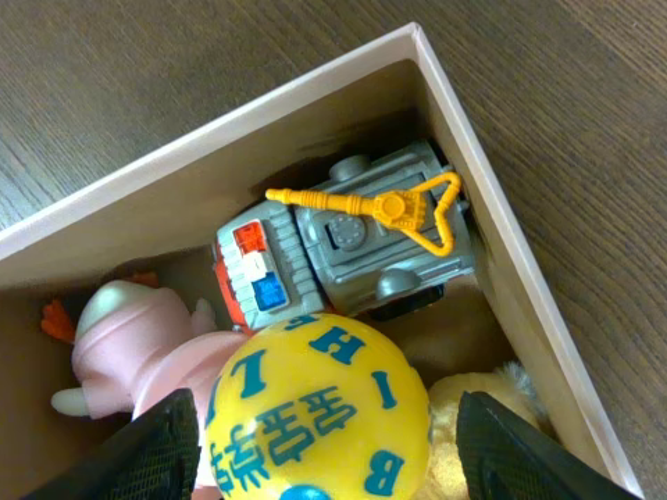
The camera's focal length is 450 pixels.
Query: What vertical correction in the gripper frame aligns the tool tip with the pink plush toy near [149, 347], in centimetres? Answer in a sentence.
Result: The up/down offset of the pink plush toy near [149, 347] from the tool axis, in the end effector's frame, is 4.1 centimetres down.
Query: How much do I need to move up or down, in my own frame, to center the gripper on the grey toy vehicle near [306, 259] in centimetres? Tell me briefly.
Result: Looks like 0.7 centimetres up.
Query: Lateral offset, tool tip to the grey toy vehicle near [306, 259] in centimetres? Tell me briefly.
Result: 0.9 centimetres left, approximately.
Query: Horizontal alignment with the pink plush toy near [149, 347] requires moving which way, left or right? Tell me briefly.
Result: The pink plush toy near [149, 347]? left.
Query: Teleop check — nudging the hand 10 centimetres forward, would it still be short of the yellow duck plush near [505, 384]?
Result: no
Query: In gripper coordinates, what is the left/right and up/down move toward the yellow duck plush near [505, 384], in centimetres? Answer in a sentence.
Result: The gripper should go 6.3 centimetres right and 4.3 centimetres down.
